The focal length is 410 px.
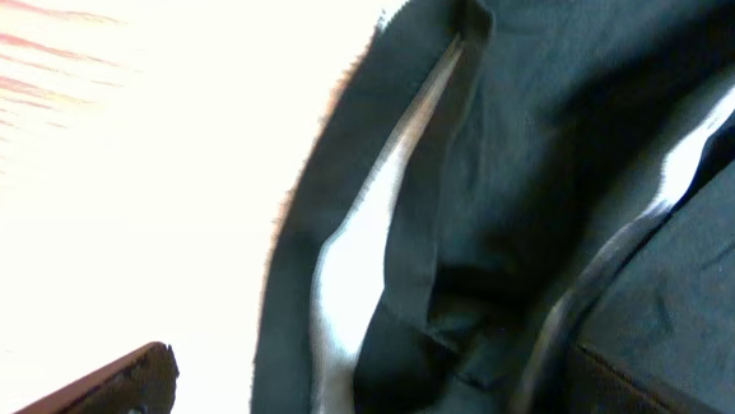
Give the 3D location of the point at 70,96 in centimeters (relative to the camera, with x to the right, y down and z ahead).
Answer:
(-13.5, -5.0, 18.7)

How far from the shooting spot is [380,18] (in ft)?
0.603

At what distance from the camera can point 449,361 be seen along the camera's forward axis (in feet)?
0.658

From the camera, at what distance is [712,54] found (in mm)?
177

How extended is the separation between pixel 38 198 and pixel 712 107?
0.303m

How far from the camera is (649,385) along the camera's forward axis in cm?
6.9

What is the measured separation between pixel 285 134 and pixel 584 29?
0.139 meters

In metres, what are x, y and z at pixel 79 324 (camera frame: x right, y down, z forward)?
(-0.144, 0.059, 0.204)

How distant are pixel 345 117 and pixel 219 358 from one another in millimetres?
136

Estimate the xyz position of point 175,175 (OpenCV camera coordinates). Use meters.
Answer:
(-0.090, -0.015, 0.193)

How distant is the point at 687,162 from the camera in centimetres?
17.6

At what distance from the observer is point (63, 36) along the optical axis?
18.3cm

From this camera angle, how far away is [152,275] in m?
0.201

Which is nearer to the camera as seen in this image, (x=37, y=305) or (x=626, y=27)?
(x=626, y=27)

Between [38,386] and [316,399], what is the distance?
14.3 centimetres

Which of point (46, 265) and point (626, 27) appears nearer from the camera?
point (626, 27)

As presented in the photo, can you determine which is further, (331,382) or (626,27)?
(331,382)

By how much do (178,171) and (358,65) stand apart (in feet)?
0.317

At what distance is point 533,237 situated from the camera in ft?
0.630

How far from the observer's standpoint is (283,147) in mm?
192

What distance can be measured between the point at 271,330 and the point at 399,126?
0.387 ft
